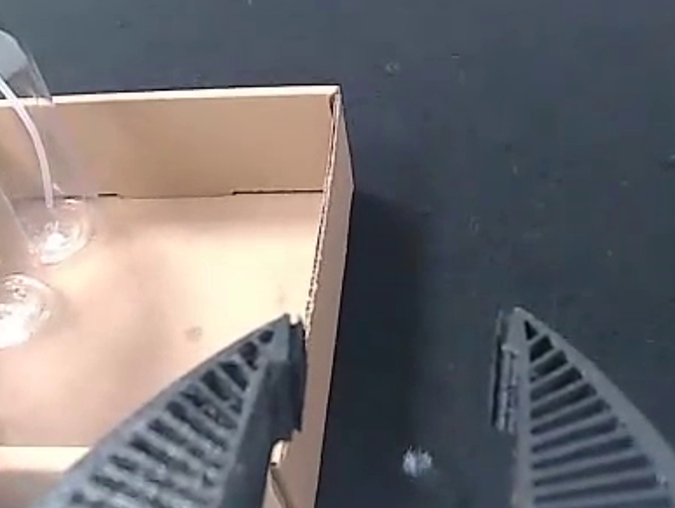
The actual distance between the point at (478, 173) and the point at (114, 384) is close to 15.2 cm.
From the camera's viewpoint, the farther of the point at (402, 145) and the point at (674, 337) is the point at (402, 145).
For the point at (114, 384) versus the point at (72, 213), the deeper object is the point at (72, 213).
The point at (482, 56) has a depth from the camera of 34.8 cm.
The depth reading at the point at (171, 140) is 29.5 cm.
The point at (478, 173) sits 30.3 cm from the camera.
